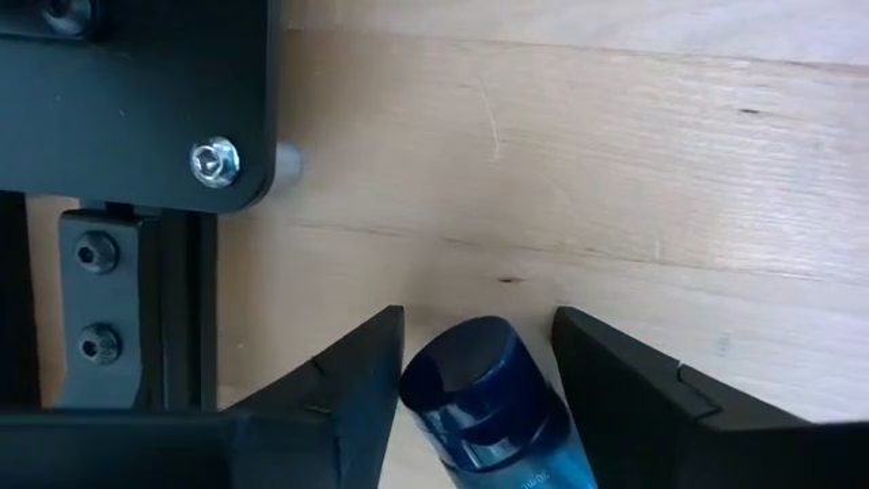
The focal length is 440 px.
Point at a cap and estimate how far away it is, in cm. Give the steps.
Location: (462, 367)
Edge pixels: (424, 433), (532, 360)
Size in pixels = sqrt((532 - 424)^2 + (433 - 360)^2) = 130 px
Physical size: about 2.6 cm
Distance from the camera = focal length * physical size / size in pixels = 440 * 2.6 / 130 = 8.8 cm
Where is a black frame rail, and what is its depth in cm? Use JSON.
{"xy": [136, 110], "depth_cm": 8.2}
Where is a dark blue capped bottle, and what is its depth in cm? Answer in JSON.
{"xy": [496, 416], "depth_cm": 8.3}
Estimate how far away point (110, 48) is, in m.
0.079
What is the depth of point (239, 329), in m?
0.116
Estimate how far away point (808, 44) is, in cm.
9.0
